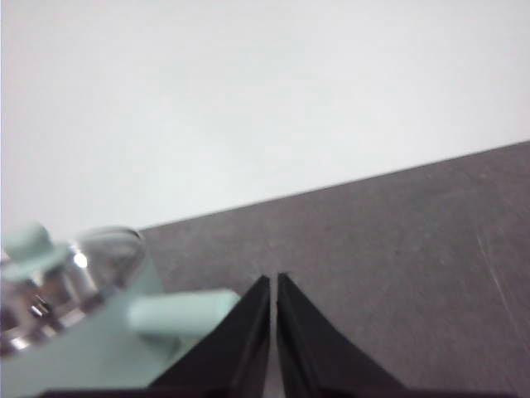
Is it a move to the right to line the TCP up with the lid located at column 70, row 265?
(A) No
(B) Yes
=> (A)
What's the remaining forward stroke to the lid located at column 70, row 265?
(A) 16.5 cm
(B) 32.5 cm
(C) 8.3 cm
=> (A)
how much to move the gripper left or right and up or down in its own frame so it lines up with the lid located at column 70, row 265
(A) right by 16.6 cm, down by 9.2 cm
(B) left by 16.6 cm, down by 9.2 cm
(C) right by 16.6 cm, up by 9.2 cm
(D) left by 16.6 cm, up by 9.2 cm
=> (B)
